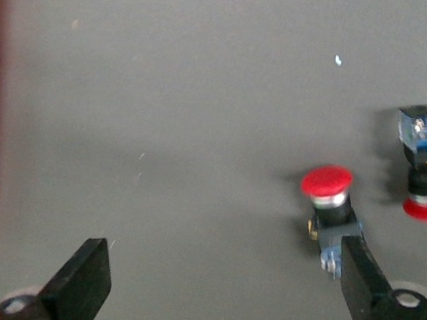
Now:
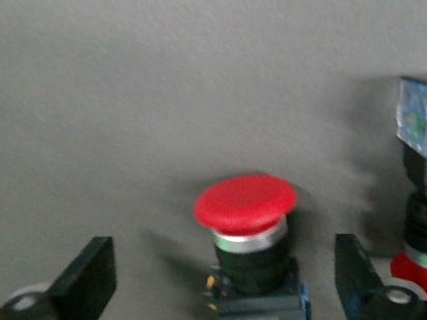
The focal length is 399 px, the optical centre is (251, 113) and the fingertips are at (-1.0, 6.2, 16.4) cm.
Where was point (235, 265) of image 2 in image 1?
[325, 211]
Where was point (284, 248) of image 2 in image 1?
[348, 201]
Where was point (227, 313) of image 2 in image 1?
[323, 235]
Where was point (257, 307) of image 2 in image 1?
[337, 231]
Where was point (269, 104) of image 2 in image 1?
[330, 128]
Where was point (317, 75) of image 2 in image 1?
[355, 111]
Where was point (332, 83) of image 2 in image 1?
[363, 114]
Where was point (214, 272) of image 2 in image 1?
[311, 218]
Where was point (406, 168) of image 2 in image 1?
[406, 155]
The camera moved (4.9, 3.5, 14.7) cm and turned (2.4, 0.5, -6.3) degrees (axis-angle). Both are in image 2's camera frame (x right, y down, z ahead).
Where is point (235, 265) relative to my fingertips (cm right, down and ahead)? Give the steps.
In image 1: (325, 211)
Lens distortion: small
Corrected for the turn = (325, 211) rotated by (-2.4, -0.5, 6.3) degrees = (310, 236)
Shift in x = 310 − 235 = 75 px
Pixels from centre = 310 − 251 = 59 px
Depth = (focal length × move right − pixels from centre × move ahead) / shift = (399 × 4.9 − 59 × 14.7) / 75 = (1955.1 − 867.3) / 75 = 1087.8 / 75 = 14.5 cm
Right of the camera = (x − centre x) × depth / focal length = (235 − 251) × 14.5 / 399 = -0.6 cm
Down from the camera = (y − centre y) × depth / focal length = (265 − 113) × 14.5 / 399 = 5.5 cm
From the fingertips = (right, down, depth) − fingertips = (-0.6, 5.5, 14.5) − (-1.0, 6.2, 16.4) = (0.4, -0.7, -1.9) cm
Between the fingers? yes
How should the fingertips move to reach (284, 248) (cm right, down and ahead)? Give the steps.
In image 1: (348, 201)
Lens distortion: small
Corrected for the turn = (348, 201) rotated by (-2.4, -0.5, 6.3) degrees = (334, 229)
Shift in x = 334 − 284 = 50 px
Pixels from centre = 334 − 251 = 83 px
Depth = (focal length × move right − pixels from centre × move ahead) / shift = (399 × 4.9 − 83 × 14.7) / 50 = (1955.1 − 1220.1) / 50 = 735 / 50 = 14.7 cm
Right of the camera = (x − centre x) × depth / focal length = (284 − 251) × 14.7 / 399 = 1.2 cm
Down from the camera = (y − centre y) × depth / focal length = (248 − 113) × 14.7 / 399 = 5.0 cm
From the fingertips = (right, down, depth) − fingertips = (1.2, 5.0, 14.7) − (-1.0, 6.2, 16.4) = (2.2, -1.2, -1.7) cm
Between the fingers? maybe
